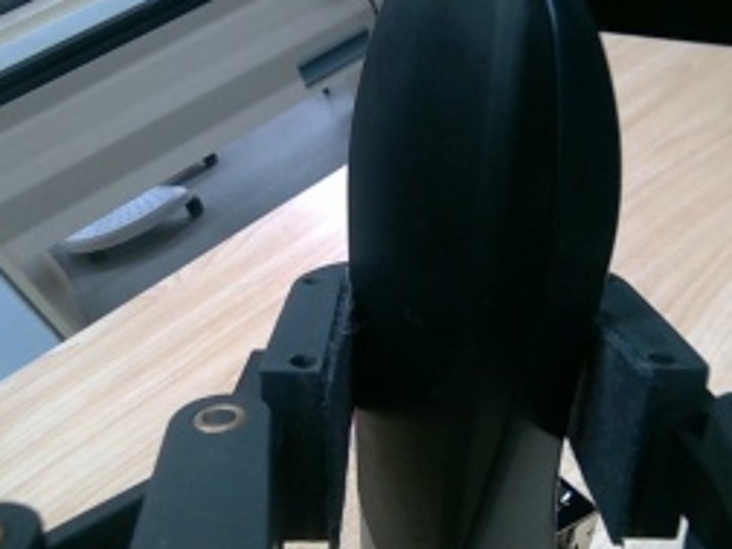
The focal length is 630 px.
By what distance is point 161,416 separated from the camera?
419 mm

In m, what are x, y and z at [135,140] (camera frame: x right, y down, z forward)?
(-0.520, -0.301, 1.439)

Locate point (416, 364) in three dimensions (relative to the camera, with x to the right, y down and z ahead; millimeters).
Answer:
(7, 12, 85)

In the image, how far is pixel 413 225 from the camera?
8.1 centimetres

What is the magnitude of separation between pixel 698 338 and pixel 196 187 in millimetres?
2031

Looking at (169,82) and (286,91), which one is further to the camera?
(286,91)

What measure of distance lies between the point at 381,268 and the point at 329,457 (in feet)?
0.086

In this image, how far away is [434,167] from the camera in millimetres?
77

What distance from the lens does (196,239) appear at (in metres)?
1.893

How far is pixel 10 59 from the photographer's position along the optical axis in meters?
1.026

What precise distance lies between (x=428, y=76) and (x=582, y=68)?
1.8 cm

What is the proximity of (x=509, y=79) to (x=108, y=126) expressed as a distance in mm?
1472

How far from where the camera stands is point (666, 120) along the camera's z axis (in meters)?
0.482

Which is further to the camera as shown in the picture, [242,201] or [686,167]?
[242,201]

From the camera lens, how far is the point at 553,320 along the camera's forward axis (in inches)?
3.06

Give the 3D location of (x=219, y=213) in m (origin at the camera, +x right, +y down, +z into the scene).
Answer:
(-0.454, -0.189, 1.977)

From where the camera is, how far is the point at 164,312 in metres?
0.514

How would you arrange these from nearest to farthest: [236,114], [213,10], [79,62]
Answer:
[79,62], [213,10], [236,114]

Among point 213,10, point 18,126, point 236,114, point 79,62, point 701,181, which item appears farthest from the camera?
point 236,114

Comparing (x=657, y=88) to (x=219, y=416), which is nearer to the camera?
(x=219, y=416)

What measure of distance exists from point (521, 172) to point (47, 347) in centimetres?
158.5

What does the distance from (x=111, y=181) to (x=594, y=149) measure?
151.3cm

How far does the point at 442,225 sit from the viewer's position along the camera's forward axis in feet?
0.254
